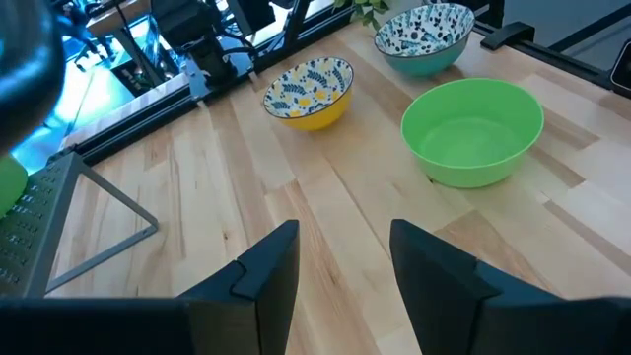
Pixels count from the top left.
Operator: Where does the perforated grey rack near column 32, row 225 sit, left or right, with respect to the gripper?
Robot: left
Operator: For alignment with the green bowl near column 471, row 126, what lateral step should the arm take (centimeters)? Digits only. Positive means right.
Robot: 15.3
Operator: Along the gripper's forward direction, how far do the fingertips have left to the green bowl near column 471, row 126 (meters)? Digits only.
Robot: 0.241
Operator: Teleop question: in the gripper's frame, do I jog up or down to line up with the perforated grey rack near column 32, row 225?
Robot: down
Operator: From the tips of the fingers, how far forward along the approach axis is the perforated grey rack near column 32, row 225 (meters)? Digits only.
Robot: 0.135
